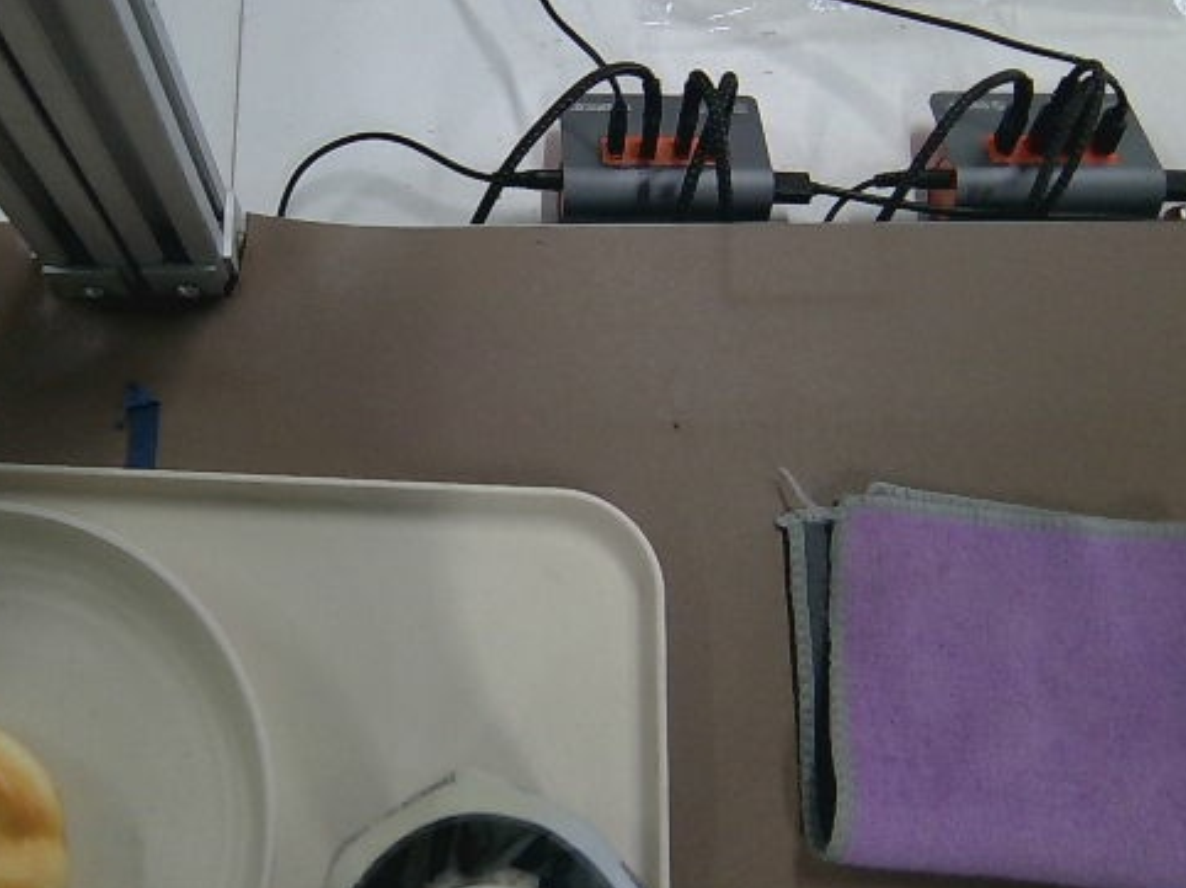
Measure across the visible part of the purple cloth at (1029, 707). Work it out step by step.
Actual size ≈ 11.4 cm
Opposite edges: (1011, 877), (1050, 515)
Size in the image = sqrt((1050 - 1011)^2 + (877 - 515)^2) = 364 px
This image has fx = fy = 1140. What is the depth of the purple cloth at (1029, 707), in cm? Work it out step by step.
Depth = focal length * actual size / size in the image = 1140 * 11.4 / 364 = 35.7 cm
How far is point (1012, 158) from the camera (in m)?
0.51
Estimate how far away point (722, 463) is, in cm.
39.2
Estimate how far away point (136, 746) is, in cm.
35.6
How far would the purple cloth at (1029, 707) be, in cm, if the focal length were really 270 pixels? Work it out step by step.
Depth = focal length * actual size / size in the image = 270 * 11.4 / 364 = 8.5 cm
